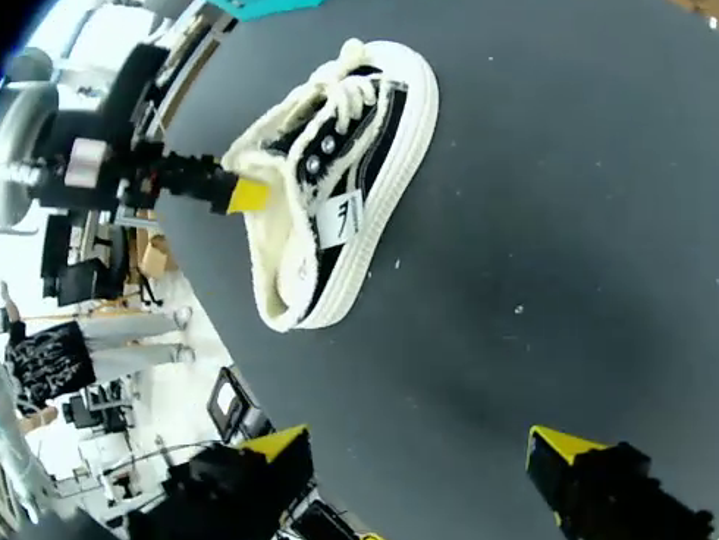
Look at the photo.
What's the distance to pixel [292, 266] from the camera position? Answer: 234 millimeters
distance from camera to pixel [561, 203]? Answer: 175 millimeters
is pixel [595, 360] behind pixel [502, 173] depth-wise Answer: no
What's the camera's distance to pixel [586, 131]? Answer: 167 millimeters
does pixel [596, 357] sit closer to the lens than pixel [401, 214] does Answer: yes
